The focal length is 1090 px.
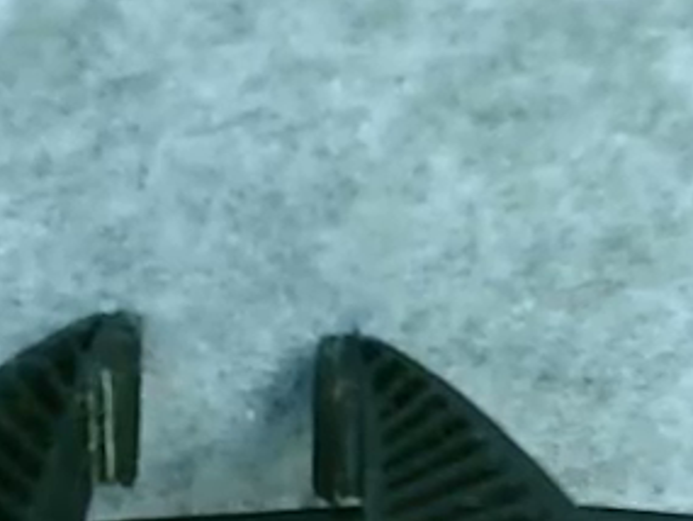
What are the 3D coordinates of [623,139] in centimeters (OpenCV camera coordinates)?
(2.8, -1.2, 11.5)

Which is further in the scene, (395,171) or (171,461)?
(171,461)

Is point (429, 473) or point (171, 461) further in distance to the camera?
point (171, 461)

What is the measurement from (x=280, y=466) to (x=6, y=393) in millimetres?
44

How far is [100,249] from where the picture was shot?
115mm

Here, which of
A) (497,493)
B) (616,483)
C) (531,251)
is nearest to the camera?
(497,493)

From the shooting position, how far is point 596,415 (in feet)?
0.451

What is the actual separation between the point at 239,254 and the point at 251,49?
0.024 meters

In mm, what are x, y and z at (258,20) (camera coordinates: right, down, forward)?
(-8, -23, 102)

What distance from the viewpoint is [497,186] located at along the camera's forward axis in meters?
0.116

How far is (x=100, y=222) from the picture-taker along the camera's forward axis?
0.113 meters

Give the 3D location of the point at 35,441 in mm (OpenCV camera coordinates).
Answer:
(-28, 17, 100)

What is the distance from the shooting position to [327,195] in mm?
115

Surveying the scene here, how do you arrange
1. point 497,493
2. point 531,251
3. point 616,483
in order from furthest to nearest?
point 616,483, point 531,251, point 497,493

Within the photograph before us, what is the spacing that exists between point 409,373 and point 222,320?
0.072 ft

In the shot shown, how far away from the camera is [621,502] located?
0.481 ft

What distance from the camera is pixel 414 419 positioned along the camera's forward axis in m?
0.109

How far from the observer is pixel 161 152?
0.109 meters

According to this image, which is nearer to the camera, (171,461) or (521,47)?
(521,47)

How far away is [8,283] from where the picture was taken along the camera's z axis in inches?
4.58

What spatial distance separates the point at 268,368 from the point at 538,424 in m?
0.034

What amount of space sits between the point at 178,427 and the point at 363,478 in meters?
0.035

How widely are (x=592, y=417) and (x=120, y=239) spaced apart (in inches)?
2.40
